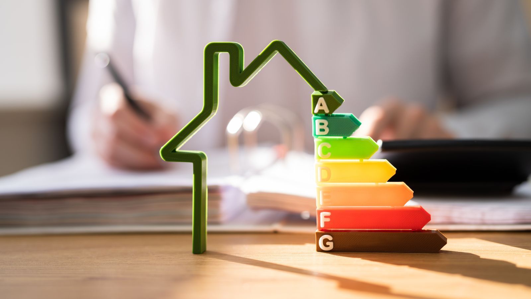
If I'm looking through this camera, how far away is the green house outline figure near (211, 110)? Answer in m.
0.376 m
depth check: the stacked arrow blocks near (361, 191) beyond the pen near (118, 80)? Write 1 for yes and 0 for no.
0
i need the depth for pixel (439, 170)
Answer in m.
0.433 m
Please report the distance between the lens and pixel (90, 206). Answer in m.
0.455 m
